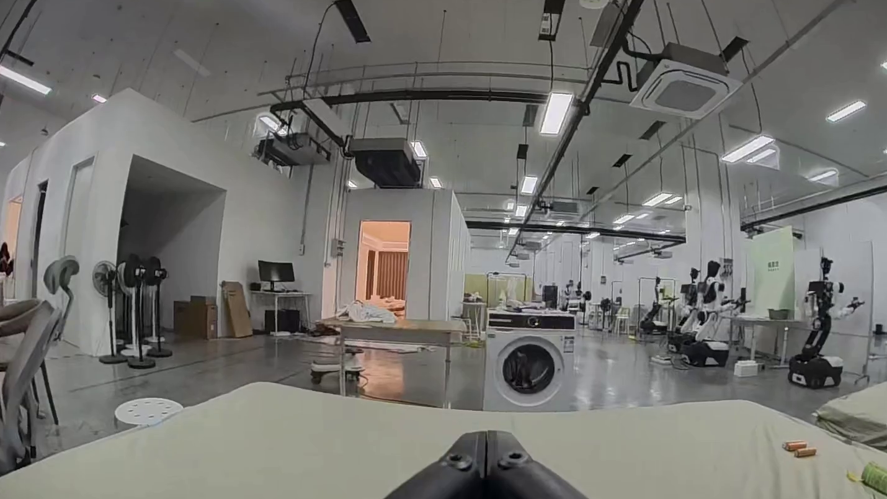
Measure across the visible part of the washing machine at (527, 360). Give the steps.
True size ≈ 59.4 cm
Edge pixels: (486, 359), (573, 362)
Size in pixels = √((573 − 486)² + (362 − 359)²) = 87 px
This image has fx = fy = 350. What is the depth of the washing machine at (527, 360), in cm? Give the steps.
Depth = focal length × true size / size in pixels = 350 × 59.4 / 87 = 239.0 cm
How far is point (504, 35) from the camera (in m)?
5.13
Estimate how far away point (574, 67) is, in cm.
557.5
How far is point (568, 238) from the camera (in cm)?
908.4
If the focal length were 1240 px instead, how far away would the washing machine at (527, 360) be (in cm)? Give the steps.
Depth = focal length × true size / size in pixels = 1240 × 59.4 / 87 = 846.6 cm
